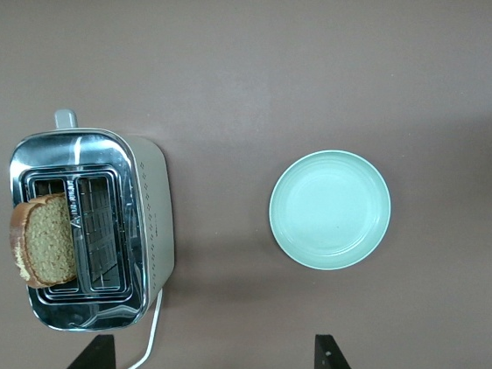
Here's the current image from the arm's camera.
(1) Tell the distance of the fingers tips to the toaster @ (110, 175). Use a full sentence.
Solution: The toaster is located 28.7 centimetres from the end effector's fingertips.
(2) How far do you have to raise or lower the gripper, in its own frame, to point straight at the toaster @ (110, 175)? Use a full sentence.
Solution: The up/down move of the end effector in its own frame that lines it up with the toaster @ (110, 175) is 8.6 centimetres up.
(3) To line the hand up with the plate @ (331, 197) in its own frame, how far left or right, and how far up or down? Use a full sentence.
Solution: To center the plate @ (331, 197) on the tool axis, the gripper moves 16.7 centimetres right and 5.4 centimetres up.
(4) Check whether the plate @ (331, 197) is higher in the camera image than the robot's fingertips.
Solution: Yes.
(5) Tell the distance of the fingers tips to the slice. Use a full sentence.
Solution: The slice is located 30.5 centimetres from the end effector's fingertips.
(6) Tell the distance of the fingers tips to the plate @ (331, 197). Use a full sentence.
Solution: The plate is located 44.8 centimetres from the end effector's fingertips.
